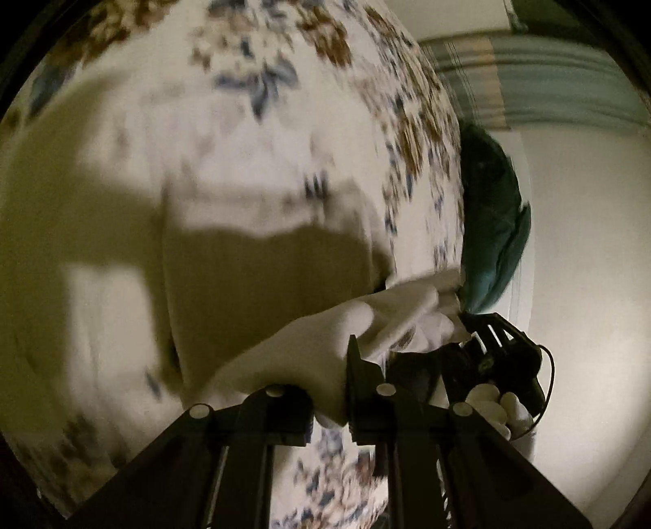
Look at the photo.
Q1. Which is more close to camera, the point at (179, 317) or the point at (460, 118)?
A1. point at (179, 317)

